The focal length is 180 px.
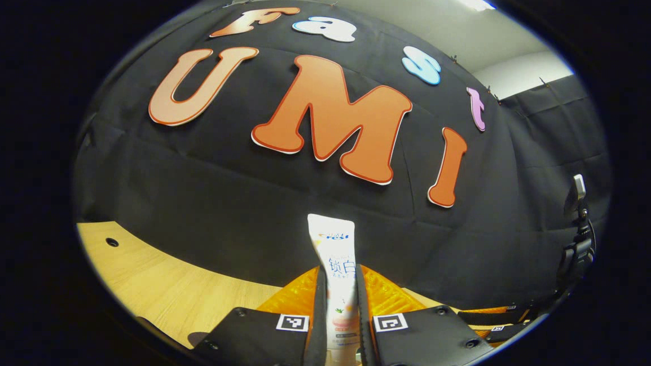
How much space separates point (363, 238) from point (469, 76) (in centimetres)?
100.3

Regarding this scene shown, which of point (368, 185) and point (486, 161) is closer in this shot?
point (368, 185)

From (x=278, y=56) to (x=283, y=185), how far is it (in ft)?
1.316

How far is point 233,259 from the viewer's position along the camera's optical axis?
1.251ft

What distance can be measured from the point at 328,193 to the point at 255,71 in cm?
40.5

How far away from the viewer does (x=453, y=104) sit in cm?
50.1

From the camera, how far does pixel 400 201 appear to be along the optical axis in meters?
0.455

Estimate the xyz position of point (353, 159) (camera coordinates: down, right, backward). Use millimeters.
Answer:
(-63, 68, -426)

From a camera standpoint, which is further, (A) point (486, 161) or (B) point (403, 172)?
(A) point (486, 161)

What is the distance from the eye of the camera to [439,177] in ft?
1.602

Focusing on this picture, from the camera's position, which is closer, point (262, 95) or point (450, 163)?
point (262, 95)

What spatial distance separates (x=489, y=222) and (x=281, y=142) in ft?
2.955

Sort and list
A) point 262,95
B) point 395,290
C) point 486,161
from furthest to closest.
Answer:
point 486,161 → point 262,95 → point 395,290

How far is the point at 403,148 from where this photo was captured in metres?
0.458

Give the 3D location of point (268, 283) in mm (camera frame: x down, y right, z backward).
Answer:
(305, -162, -402)

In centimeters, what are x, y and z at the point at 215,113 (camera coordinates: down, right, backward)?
(-18.8, -26.7, -34.5)

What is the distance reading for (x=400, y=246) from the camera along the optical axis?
464mm

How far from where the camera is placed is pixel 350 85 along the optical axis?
0.412 metres

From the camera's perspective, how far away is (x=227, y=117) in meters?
0.353

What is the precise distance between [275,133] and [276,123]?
2.6 centimetres

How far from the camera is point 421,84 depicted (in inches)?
18.42

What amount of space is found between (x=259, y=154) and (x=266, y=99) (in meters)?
0.150

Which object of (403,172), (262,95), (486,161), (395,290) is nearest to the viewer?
(395,290)
